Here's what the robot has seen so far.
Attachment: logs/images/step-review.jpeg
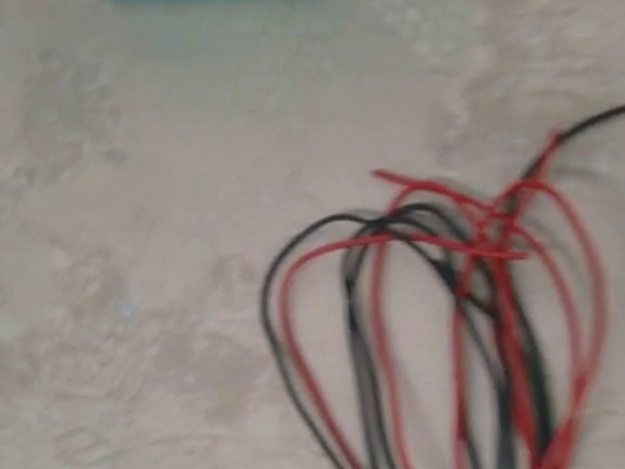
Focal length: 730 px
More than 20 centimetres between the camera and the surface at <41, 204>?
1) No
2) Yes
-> 2) Yes
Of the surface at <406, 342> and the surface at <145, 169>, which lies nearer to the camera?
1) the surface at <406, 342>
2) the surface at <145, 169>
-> 1) the surface at <406, 342>
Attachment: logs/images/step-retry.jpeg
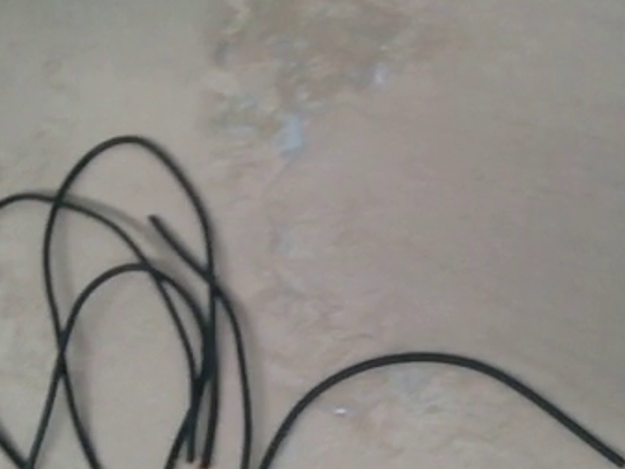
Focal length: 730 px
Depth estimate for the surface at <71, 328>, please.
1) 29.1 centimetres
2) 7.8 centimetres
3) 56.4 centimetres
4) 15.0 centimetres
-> 1) 29.1 centimetres
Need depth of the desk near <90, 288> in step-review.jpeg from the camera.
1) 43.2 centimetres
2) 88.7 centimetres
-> 1) 43.2 centimetres
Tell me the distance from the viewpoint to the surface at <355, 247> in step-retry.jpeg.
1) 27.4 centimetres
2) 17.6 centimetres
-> 1) 27.4 centimetres
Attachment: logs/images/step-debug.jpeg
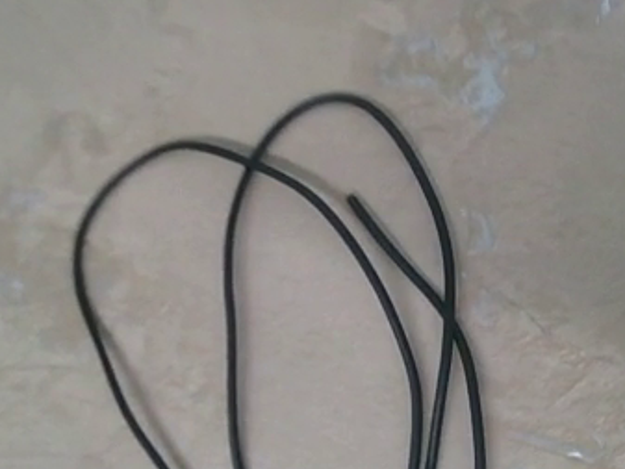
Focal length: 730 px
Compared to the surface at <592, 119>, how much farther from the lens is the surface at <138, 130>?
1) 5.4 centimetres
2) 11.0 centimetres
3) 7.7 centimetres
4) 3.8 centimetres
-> 1) 5.4 centimetres
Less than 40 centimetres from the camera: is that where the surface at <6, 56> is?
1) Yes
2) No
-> 1) Yes
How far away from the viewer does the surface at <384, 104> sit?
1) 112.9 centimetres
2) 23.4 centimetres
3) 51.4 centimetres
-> 2) 23.4 centimetres
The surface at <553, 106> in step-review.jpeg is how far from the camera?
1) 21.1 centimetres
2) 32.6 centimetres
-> 2) 32.6 centimetres
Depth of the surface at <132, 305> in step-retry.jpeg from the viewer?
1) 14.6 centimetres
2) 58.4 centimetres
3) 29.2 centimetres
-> 3) 29.2 centimetres
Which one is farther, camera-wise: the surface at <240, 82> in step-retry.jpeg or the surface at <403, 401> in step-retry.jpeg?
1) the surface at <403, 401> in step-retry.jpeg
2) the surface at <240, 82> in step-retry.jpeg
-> 2) the surface at <240, 82> in step-retry.jpeg
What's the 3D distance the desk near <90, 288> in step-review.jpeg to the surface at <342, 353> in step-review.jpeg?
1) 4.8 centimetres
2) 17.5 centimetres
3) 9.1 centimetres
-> 2) 17.5 centimetres
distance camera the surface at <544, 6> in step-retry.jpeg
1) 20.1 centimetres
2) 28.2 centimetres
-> 2) 28.2 centimetres
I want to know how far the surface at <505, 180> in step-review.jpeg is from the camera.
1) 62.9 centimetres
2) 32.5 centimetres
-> 2) 32.5 centimetres
